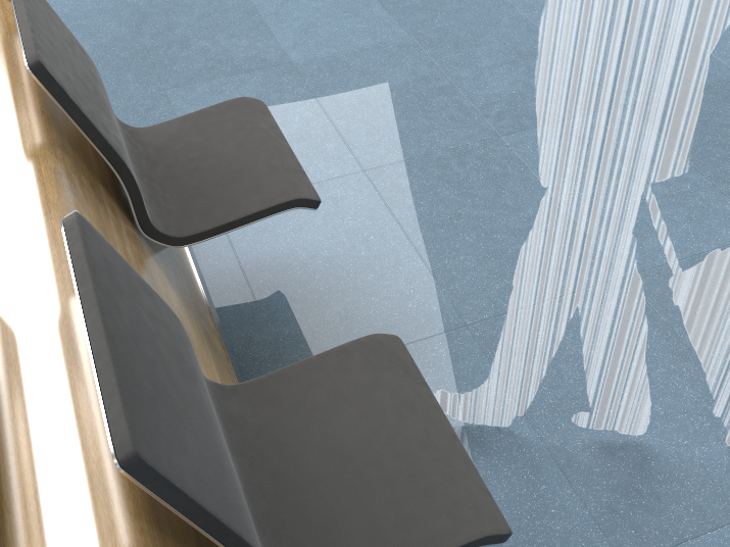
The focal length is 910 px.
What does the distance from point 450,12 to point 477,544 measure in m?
2.66

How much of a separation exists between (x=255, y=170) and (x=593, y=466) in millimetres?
1069

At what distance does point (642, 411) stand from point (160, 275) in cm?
114

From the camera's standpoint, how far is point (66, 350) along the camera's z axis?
1317 millimetres

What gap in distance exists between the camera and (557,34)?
4.78 ft

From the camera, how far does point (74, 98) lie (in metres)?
1.80

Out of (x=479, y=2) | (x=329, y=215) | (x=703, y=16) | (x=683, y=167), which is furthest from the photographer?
(x=479, y=2)

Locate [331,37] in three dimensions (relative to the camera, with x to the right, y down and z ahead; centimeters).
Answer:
(-13, -94, 355)

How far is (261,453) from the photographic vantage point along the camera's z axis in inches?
65.4

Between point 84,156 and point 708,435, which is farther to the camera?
point 708,435

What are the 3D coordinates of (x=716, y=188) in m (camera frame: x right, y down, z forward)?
(1.09, -0.27, 2.82)

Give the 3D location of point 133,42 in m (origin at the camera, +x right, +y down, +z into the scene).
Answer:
(-0.92, -0.92, 3.55)

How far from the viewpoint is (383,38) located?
3540 millimetres

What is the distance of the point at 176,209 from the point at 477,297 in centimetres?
85

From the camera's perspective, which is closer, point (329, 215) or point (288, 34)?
point (329, 215)

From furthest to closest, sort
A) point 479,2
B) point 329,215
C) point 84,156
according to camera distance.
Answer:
point 479,2 → point 329,215 → point 84,156

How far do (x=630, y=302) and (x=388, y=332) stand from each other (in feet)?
2.41

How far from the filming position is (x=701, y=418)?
2183 mm

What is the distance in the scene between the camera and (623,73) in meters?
1.50

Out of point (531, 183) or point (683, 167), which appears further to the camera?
point (531, 183)

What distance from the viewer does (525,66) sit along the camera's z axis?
337 centimetres

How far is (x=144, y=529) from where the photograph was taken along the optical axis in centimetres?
114

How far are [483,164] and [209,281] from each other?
0.98 metres
